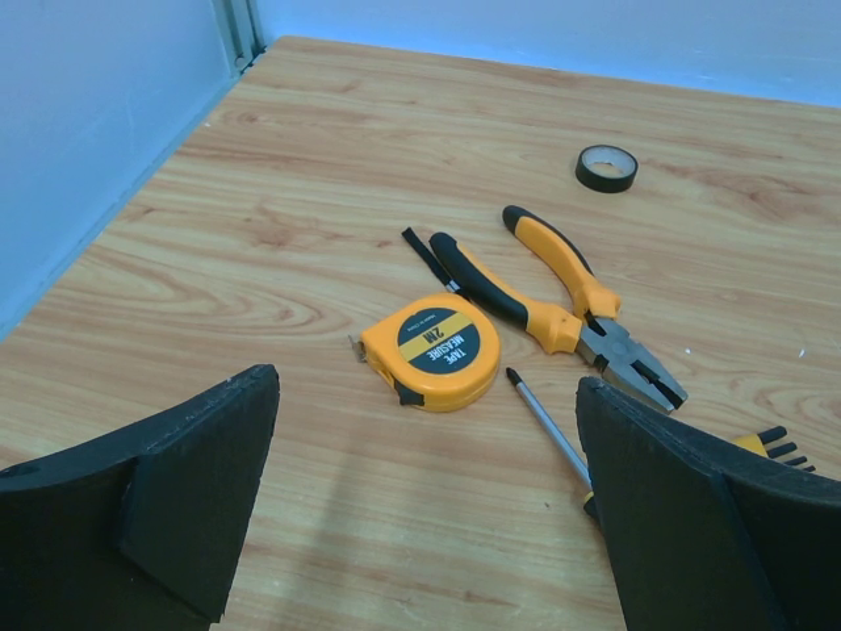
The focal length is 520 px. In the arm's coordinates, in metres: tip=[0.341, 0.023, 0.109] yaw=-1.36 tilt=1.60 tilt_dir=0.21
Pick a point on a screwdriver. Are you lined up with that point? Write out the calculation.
Screwdriver: at (539, 410)
Spot straight below the gripper: (420, 510)
Error right in the picture ≈ 0.055 m
Error up in the picture ≈ 0.048 m
Picture right, in the arm's axes = (cos(yaw), sin(yaw)) = (cos(-1.36), sin(-1.36)) = (0.209, -0.978)
Picture up, in the arm's axes = (-sin(yaw), cos(yaw)) = (0.978, 0.209)
Move = error right · picture right + error up · picture up = 0.055 · (0.209, -0.978) + 0.048 · (0.978, 0.209) = (0.058, -0.044) m
New position = tip + move = (0.341, 0.023) + (0.058, -0.044) = (0.399, -0.021) m
Distance to move = √(0.058² + (-0.044)²) = 0.073 m
Lined up (within 0.02 m)? 0.073 ≥ 0.02, so no
